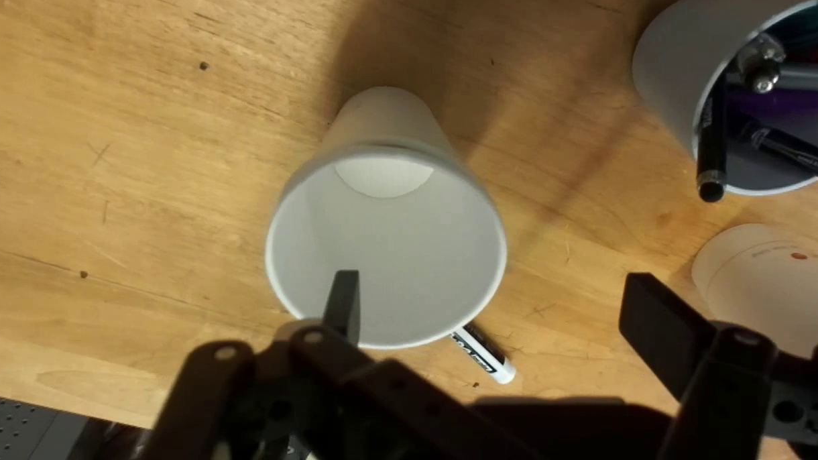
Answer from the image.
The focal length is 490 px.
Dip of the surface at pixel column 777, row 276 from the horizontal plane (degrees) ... 84 deg
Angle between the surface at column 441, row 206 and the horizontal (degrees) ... 89 deg
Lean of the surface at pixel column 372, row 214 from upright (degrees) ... 1 deg
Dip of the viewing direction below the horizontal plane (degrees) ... 57 deg
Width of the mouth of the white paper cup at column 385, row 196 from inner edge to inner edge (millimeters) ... 82 mm
